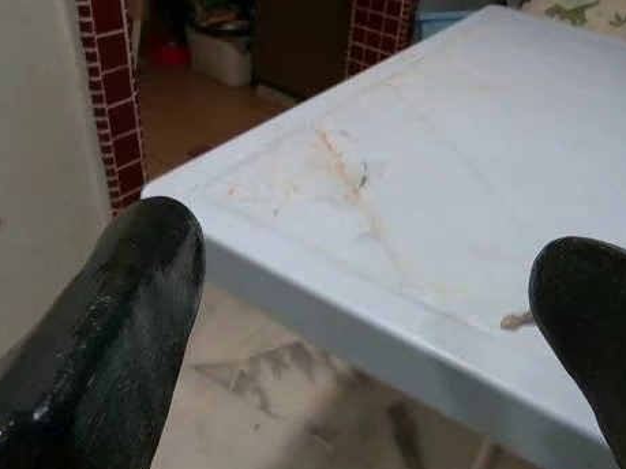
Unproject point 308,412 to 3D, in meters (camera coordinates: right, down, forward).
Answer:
(-0.008, 0.339, 1.078)

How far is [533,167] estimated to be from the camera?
46.8cm

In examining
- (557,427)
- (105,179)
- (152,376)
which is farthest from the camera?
(105,179)

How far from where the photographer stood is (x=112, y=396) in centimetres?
6.5

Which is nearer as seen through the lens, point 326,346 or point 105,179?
point 326,346

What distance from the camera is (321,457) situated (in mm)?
1005

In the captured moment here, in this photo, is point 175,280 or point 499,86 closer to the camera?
point 175,280

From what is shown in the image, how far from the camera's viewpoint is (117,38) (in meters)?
0.759

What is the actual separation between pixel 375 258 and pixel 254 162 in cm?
13.9

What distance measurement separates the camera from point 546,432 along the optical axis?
0.275m

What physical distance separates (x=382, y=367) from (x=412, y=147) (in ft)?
0.733

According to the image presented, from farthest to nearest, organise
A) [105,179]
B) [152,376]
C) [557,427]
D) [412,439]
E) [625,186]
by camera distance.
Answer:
[412,439]
[105,179]
[625,186]
[557,427]
[152,376]

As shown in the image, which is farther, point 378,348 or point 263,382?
point 263,382

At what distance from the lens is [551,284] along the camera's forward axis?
0.098 meters

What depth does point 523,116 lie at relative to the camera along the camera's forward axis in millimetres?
556

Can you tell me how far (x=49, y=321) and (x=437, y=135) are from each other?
18.53 inches

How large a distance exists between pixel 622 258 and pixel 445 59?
65.6cm

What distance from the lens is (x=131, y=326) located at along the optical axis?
69 mm

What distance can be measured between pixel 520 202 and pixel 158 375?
0.390 meters

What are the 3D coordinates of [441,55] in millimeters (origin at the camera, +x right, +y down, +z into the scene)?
(166, -233, 705)

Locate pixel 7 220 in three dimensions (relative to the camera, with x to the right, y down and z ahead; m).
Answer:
(-0.415, -0.020, 0.775)

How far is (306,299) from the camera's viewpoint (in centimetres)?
33.5

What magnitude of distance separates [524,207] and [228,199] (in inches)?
8.69
